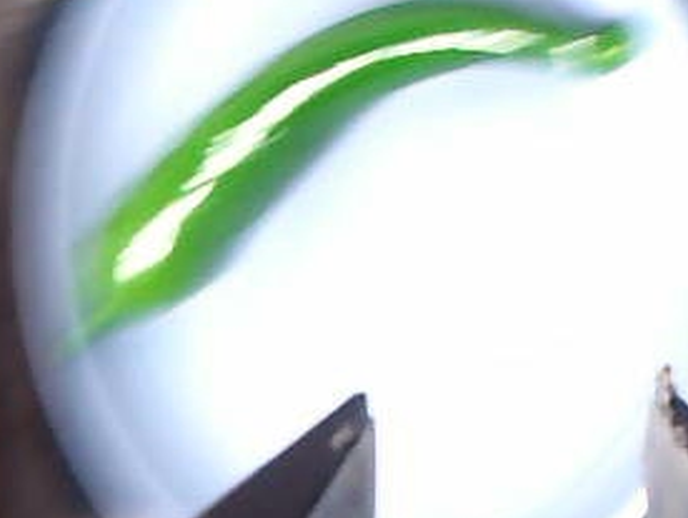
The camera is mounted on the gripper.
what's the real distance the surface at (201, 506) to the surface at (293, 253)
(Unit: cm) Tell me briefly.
The surface at (201, 506) and the surface at (293, 253) sit about 7.0 cm from each other.
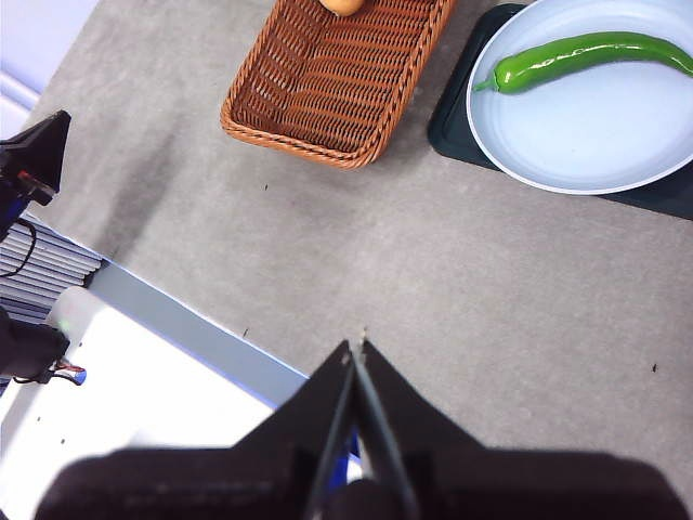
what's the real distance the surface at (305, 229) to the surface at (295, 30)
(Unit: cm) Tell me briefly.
The surface at (305, 229) and the surface at (295, 30) sit about 22.2 cm from each other.
